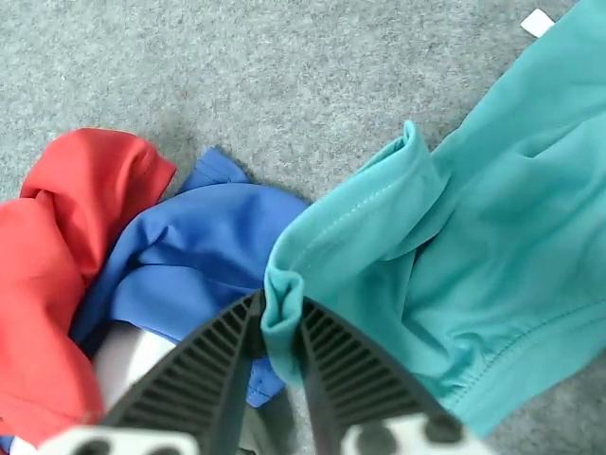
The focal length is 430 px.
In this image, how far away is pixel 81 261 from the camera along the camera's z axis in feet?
0.74

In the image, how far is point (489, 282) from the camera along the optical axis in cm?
20.2

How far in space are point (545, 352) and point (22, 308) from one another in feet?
0.77

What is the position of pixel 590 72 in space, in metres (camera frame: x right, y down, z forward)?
(0.141, -0.076, 0.208)

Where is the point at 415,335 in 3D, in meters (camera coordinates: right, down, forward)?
(0.055, 0.052, 0.207)

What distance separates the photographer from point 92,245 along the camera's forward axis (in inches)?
9.03

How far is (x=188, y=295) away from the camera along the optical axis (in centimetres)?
22.3

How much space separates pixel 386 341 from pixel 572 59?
0.540 feet

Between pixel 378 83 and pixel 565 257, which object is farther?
pixel 378 83

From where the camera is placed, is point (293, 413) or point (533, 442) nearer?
point (533, 442)

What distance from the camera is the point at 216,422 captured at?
0.268 ft

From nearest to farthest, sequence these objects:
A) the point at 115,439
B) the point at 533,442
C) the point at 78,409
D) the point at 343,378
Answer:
the point at 115,439
the point at 343,378
the point at 78,409
the point at 533,442

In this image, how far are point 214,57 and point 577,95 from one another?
23.5 centimetres

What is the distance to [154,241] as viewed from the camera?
0.24 m

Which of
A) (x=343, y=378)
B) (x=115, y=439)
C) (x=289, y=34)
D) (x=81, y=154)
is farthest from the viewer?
(x=289, y=34)

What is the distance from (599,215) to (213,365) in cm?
18.4

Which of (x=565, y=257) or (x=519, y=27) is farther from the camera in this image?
(x=519, y=27)

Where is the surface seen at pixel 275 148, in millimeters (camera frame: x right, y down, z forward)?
(-18, -53, 285)

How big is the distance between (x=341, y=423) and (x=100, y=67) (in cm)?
36.7

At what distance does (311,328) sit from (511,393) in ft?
0.43

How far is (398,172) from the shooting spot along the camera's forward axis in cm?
16.7

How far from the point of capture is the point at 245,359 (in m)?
0.11

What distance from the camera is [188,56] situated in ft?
1.07
